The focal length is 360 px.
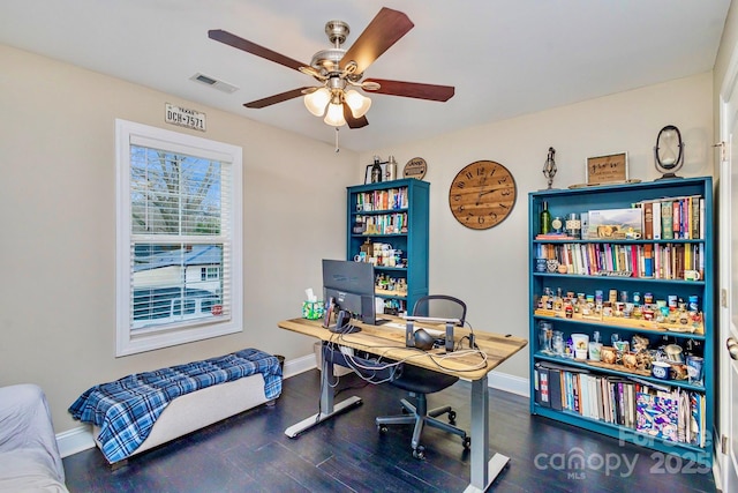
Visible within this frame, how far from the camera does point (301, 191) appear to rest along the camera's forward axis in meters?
3.86

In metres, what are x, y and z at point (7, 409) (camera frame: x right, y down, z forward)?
(-1.92, 0.86, 1.89)

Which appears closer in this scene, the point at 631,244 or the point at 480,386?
the point at 480,386

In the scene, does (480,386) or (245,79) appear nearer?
(480,386)

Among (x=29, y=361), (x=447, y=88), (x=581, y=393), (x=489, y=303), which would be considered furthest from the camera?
(x=489, y=303)

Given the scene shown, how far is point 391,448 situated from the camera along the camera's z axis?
2.37 meters

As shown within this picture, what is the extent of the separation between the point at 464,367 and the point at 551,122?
7.95ft

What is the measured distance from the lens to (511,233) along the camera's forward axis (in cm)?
329

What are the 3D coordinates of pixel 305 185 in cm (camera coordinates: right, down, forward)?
(-70, -67, 390)

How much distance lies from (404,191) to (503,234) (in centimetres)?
112

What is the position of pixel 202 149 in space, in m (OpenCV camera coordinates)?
(-1.42, -0.82, 3.03)

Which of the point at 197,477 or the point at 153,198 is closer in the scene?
the point at 197,477

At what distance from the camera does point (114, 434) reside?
2.14 metres

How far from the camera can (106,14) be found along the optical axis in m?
1.85

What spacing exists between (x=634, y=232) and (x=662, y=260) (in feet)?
0.80

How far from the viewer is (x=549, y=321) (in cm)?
301

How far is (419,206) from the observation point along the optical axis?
378 centimetres

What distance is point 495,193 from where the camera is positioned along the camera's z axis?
339cm

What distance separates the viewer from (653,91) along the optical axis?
2.61m

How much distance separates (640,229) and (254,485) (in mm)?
2959

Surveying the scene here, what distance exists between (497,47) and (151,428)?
320 centimetres

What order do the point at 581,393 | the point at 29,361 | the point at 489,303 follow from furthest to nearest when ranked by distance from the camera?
the point at 489,303 → the point at 581,393 → the point at 29,361

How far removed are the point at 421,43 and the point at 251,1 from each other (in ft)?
3.11
